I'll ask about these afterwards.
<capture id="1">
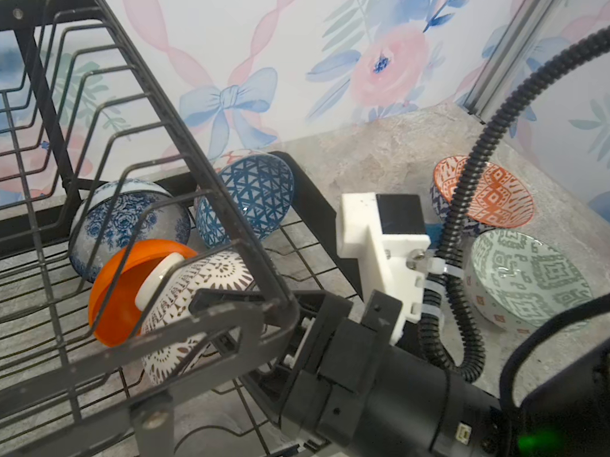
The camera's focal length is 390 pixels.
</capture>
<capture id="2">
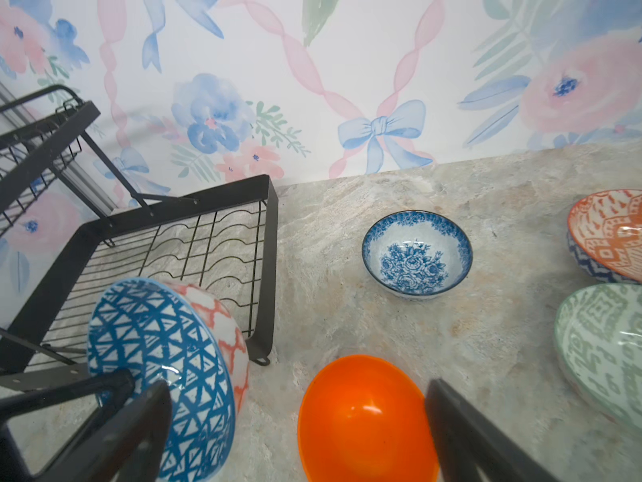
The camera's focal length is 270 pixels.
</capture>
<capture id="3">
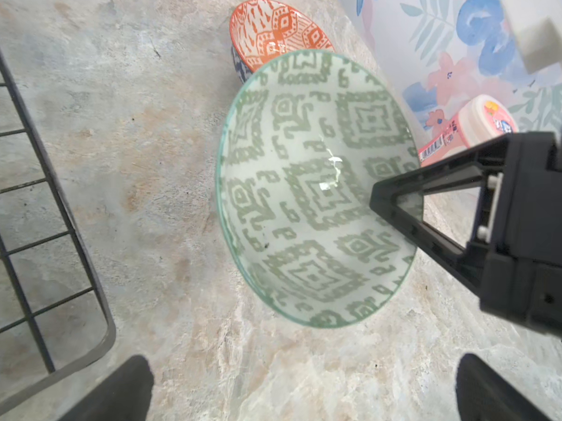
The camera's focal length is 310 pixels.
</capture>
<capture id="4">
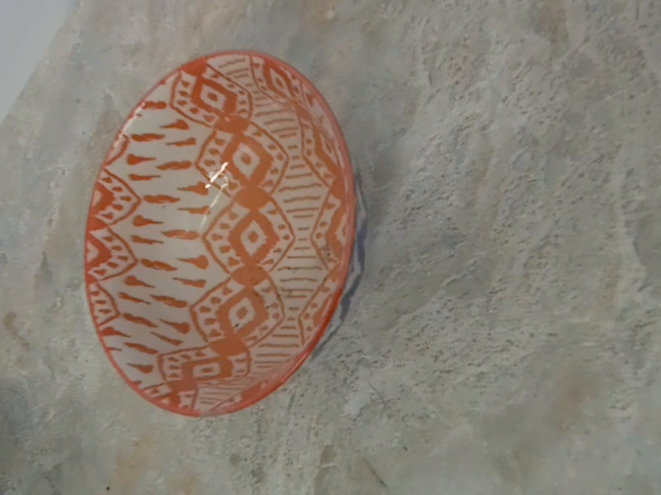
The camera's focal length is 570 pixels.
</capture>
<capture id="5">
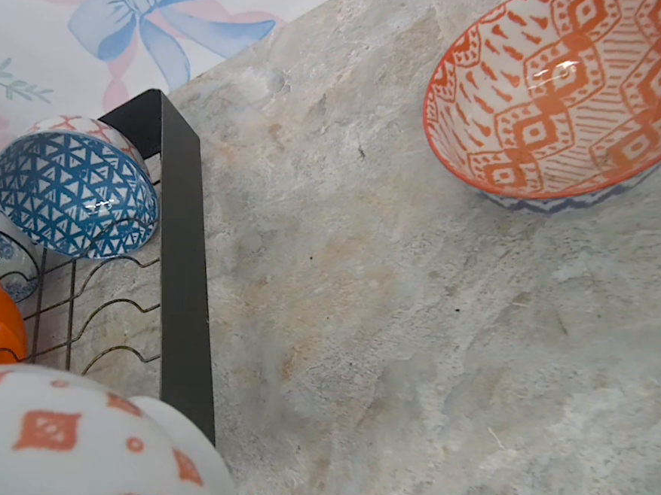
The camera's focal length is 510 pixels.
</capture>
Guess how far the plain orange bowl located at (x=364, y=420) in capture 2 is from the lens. 0.265 meters
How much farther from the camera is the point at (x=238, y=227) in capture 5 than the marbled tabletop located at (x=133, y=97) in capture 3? 0.092 meters
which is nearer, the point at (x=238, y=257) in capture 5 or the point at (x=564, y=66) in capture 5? the point at (x=564, y=66) in capture 5
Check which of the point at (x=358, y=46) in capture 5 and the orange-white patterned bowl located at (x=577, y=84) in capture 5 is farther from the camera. the point at (x=358, y=46) in capture 5
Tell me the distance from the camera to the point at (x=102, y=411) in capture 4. 0.285 meters
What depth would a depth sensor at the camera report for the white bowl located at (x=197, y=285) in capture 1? 0.231 meters
